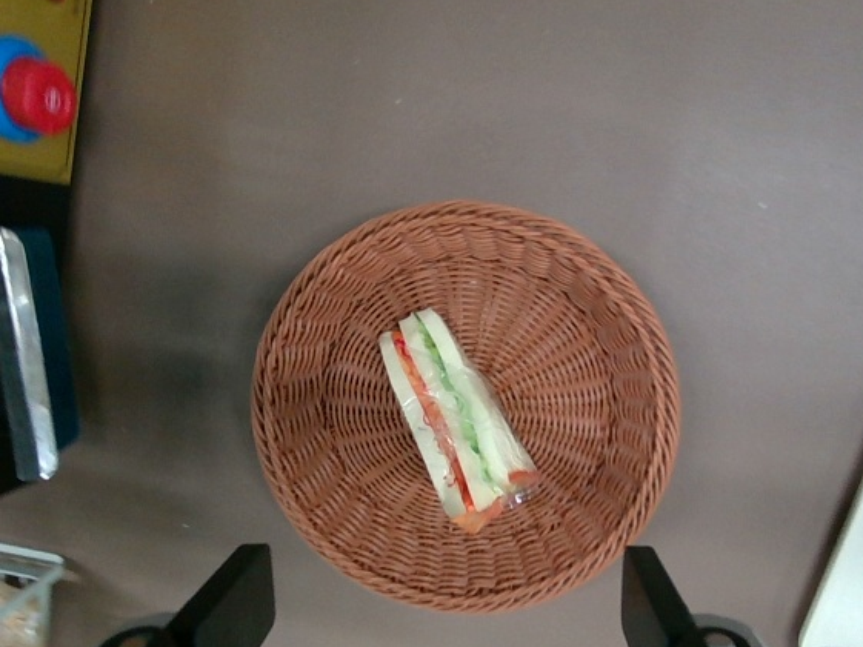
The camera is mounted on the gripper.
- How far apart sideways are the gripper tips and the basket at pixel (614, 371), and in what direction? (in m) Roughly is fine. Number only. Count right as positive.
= 0.10
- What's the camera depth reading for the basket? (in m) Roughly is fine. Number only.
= 0.43
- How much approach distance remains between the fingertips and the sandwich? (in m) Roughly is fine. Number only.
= 0.20
